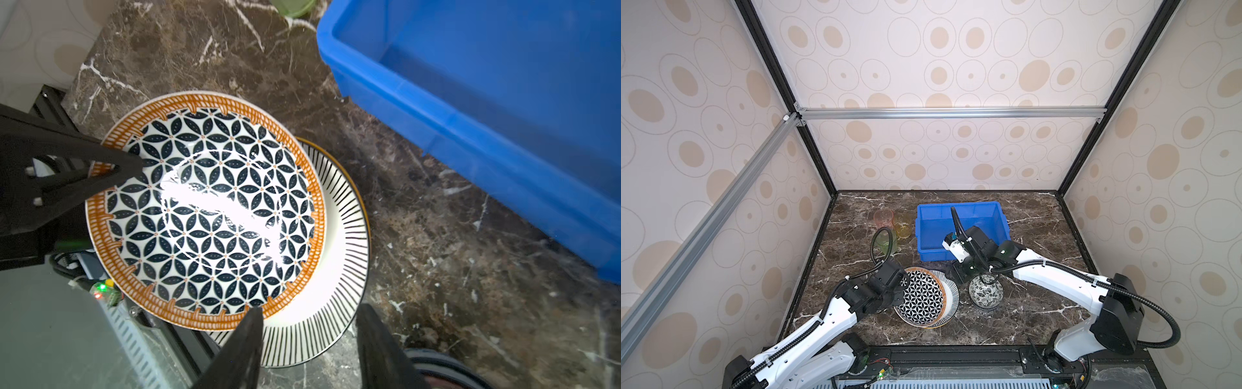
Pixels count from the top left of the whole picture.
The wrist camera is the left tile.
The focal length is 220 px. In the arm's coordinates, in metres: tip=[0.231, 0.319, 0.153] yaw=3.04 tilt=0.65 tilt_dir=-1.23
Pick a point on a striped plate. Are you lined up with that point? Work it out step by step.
Striped plate: pixel (339, 286)
Where the gripper would land if it went straight down: (345, 265)
Error right in the picture ≈ -0.007 m
Error up in the picture ≈ -0.019 m
Picture right, in the arm's axes = (cos(yaw), sin(yaw)) = (cos(3.04), sin(3.04)) = (-0.995, 0.101)
Picture up, in the arm's axes = (-sin(yaw), cos(yaw)) = (-0.101, -0.995)
Move = error right × picture right + error up × picture up = -0.007 × (-0.995, 0.101) + (-0.019) × (-0.101, -0.995) = (0.009, 0.018) m
New position = tip + move = (0.231, 0.319) + (0.009, 0.018) = (0.240, 0.337) m
Length of the move = √(0.009² + 0.018²) = 0.02012 m
Lined up (within 0.02 m)? 0.02012 ≥ 0.02, so no
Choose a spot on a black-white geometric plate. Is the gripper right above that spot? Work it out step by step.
Black-white geometric plate: pixel (215, 208)
Where the gripper would land if it went straight down: (345, 265)
Error right in the picture ≈ -0.120 m
Error up in the picture ≈ 0.049 m
Picture right, in the arm's axes = (cos(yaw), sin(yaw)) = (cos(3.04), sin(3.04)) = (-0.995, 0.101)
Picture up, in the arm's axes = (-sin(yaw), cos(yaw)) = (-0.101, -0.995)
Move = error right × picture right + error up × picture up = -0.120 × (-0.995, 0.101) + 0.049 × (-0.101, -0.995) = (0.114, -0.061) m
New position = tip + move = (0.231, 0.319) + (0.114, -0.061) = (0.345, 0.258) m
Length of the move = √(0.114² + (-0.061)²) = 0.129 m
Lined up (within 0.02 m)? 0.129 ≥ 0.02, so no
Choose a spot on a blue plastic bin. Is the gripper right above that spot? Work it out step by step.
Blue plastic bin: pixel (487, 100)
Where the gripper would land if it went straight down: (345, 265)
Error right in the picture ≈ 0.129 m
Error up in the picture ≈ 0.138 m
Picture right, in the arm's axes = (cos(yaw), sin(yaw)) = (cos(3.04), sin(3.04)) = (-0.995, 0.101)
Picture up, in the arm's axes = (-sin(yaw), cos(yaw)) = (-0.101, -0.995)
Move = error right × picture right + error up × picture up = 0.129 × (-0.995, 0.101) + 0.138 × (-0.101, -0.995) = (-0.142, -0.124) m
New position = tip + move = (0.231, 0.319) + (-0.142, -0.124) = (0.089, 0.195) m
Length of the move = √((-0.142)² + (-0.124)²) = 0.189 m
Lined up (within 0.02 m)? 0.189 ≥ 0.02, so no
